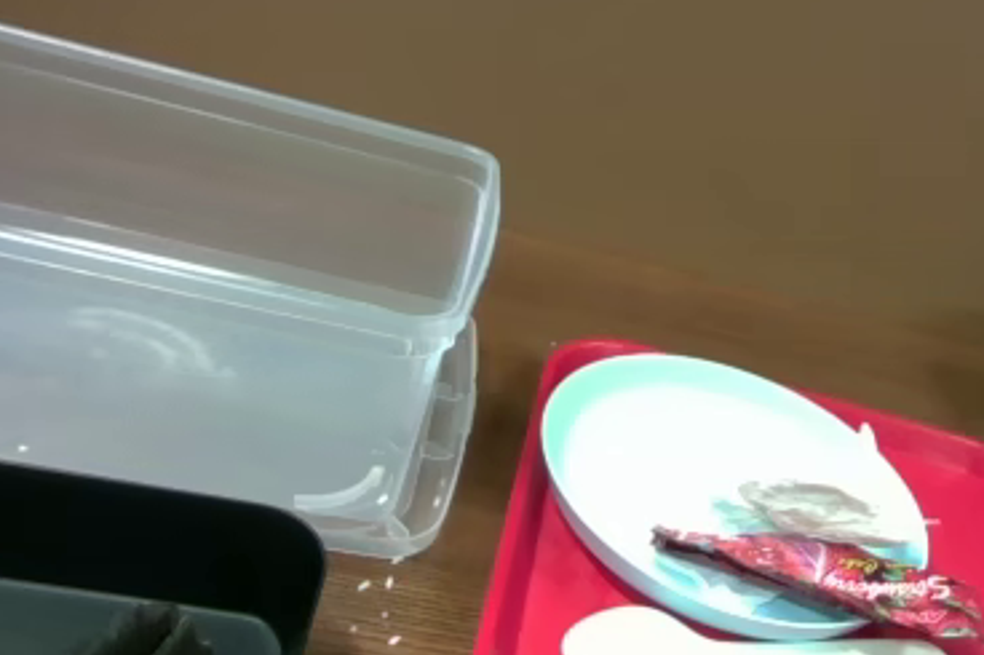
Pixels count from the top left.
- Distance check: which is closer to the gripper's fingertips, the red tray at (530,634) or the plate at (651,461)?
- The red tray.
- Is advancing the gripper 9 cm too little to take its fingertips up to the black tray at (9,557)?
- Yes.
- The red tray at (530,634) is the target. Which way does the black tray at (9,557) have to move in the image to reach it, right or left?
- Right.
